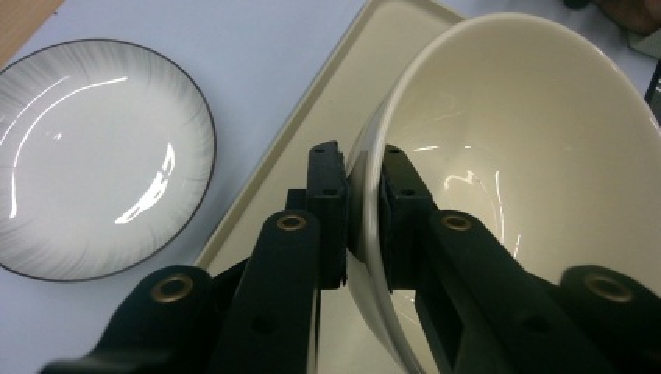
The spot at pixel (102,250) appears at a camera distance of 0.244m.
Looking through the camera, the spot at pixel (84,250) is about 0.244m away.
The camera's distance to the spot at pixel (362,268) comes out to 0.087m.
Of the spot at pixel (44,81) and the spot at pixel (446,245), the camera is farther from the spot at pixel (44,81).
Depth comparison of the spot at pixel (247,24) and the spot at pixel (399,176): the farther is the spot at pixel (247,24).
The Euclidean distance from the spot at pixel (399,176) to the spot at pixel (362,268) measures 0.026m.
